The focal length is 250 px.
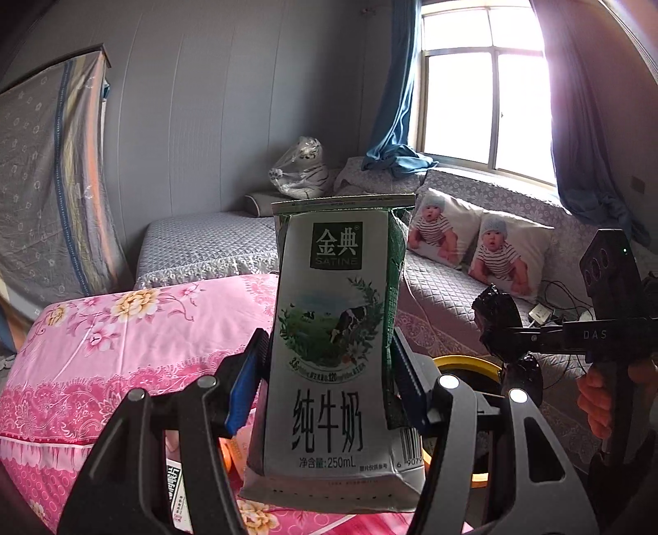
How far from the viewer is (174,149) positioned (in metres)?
1.42

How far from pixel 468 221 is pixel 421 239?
0.28 m

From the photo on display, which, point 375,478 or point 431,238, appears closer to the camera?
point 375,478

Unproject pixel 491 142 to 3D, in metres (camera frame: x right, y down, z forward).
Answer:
(1.211, -0.932, 1.424)

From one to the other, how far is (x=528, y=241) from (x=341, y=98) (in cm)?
203.7

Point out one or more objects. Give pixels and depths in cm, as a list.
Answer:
- pink flowered cloth [123,341]: 34.6 cm
- wrapped plush tiger [302,168]: 182.2 cm
- grey quilted corner sofa [205,242]: 118.3 cm

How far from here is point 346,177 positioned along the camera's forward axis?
1.99m

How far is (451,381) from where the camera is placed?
0.241 feet

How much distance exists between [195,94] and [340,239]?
6.492 ft

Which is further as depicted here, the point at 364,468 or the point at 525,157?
the point at 525,157

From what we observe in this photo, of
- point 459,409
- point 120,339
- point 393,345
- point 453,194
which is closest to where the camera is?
point 459,409

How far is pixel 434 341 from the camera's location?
841 millimetres

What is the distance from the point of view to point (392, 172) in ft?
5.57

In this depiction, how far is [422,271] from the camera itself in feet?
3.49

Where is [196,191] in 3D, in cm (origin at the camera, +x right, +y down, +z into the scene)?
(-99.1, -57.2, 165.2)

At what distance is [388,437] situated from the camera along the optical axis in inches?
3.15

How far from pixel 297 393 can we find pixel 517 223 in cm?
128.4

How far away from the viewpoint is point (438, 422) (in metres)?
0.06
